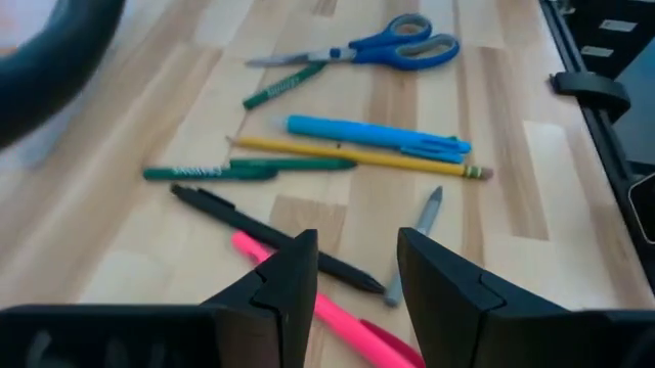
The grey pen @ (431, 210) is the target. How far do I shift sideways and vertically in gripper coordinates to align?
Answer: The alignment correction needed for the grey pen @ (431, 210) in the tool frame is 54 millimetres to the right and 30 millimetres down.
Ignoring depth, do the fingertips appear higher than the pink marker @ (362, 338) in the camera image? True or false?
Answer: True.
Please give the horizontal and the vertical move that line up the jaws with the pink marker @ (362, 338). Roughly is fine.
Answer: 6 millimetres to the right and 71 millimetres down to line up with the pink marker @ (362, 338).
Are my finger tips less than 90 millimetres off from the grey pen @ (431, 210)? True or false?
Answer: False
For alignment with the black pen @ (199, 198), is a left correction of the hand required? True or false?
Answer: True
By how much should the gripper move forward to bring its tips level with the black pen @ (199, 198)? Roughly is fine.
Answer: The black pen @ (199, 198) is 95 millimetres ahead.
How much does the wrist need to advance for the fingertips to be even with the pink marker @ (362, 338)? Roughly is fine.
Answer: That'd be 31 millimetres.
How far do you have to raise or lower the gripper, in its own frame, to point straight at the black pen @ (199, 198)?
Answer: The TCP, moving up or down in the gripper's frame to center on the black pen @ (199, 198), needs to go 22 millimetres down.
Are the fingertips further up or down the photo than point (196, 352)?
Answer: In the photo, the fingertips appear further up.
